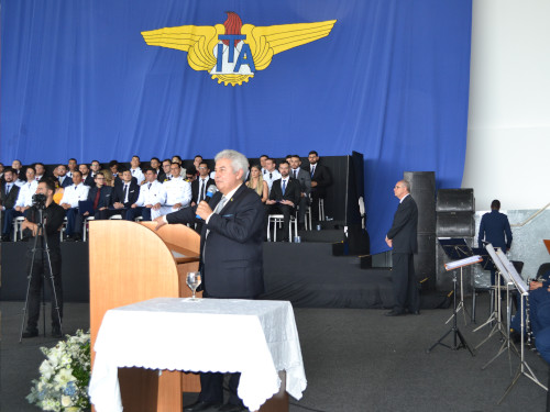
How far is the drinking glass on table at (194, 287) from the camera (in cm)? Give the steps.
Edge pixels: (193, 271), (193, 300)
Physical size across the view ≈ 14.1 cm
Apparent size = 300 - 271 = 29 px
Focal length ≈ 620 px
Distance from the camera = focal length * physical size / apparent size = 620 * 14.1 / 29 = 301.4 cm
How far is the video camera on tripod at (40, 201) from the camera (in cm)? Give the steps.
Edge pixels: (39, 193), (39, 209)
Physical size across the view ≈ 17.1 cm
Apparent size = 209 - 193 = 16 px
Distance from the camera = focal length * physical size / apparent size = 620 * 17.1 / 16 = 662.6 cm
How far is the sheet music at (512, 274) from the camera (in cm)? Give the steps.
Edge pixels: (500, 250), (527, 295)
Physical size across the view ≈ 38.7 cm
Apparent size = sqrt((527 - 500)^2 + (295 - 250)^2) = 52 px
Distance from the camera = focal length * physical size / apparent size = 620 * 38.7 / 52 = 461.4 cm
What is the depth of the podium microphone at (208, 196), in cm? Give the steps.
Edge pixels: (214, 185), (197, 218)
Physical size across the view ≈ 23.2 cm
Apparent size = sqrt((214 - 197)^2 + (218 - 185)^2) = 37 px
Distance from the camera = focal length * physical size / apparent size = 620 * 23.2 / 37 = 388.8 cm
